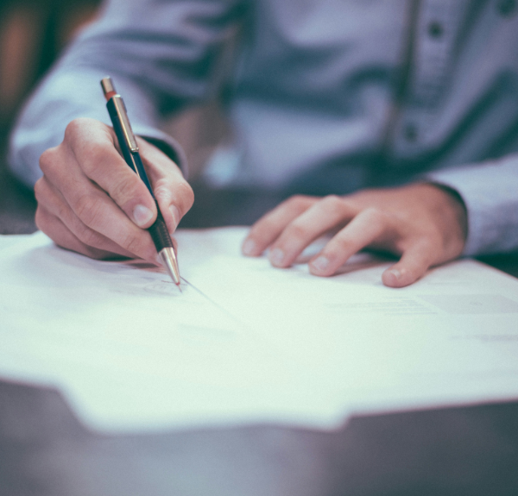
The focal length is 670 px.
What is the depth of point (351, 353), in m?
0.30
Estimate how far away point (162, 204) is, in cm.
37.1
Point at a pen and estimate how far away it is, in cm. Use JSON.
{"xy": [141, 172], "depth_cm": 38.5}
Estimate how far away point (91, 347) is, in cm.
29.6
